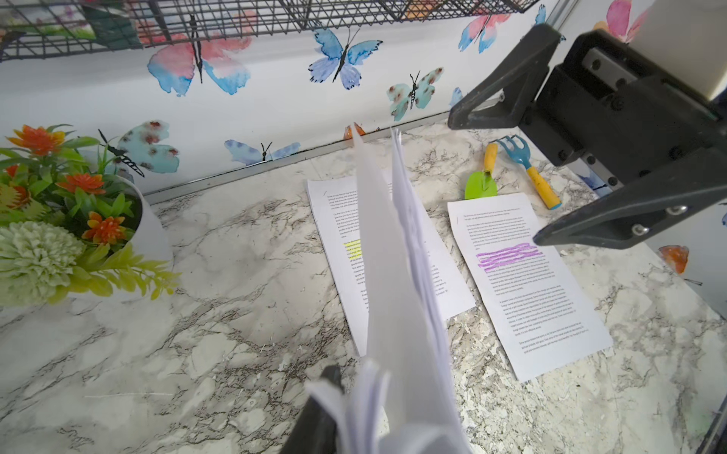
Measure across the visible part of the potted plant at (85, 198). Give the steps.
True span ≈ 14.1 cm
Edge pixels: (83, 137), (89, 294)
Span in the image = √((89 − 83)² + (294 − 137)²) = 157 px
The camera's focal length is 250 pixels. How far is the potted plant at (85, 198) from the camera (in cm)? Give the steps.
Distance = focal length × true span / span in the image = 250 × 14.1 / 157 = 22.5 cm
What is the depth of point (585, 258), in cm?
51.6
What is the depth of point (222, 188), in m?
0.45
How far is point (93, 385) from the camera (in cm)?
29.3
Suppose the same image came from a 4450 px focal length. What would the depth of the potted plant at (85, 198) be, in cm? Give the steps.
Distance = focal length × true span / span in the image = 4450 × 14.1 / 157 = 399.6 cm
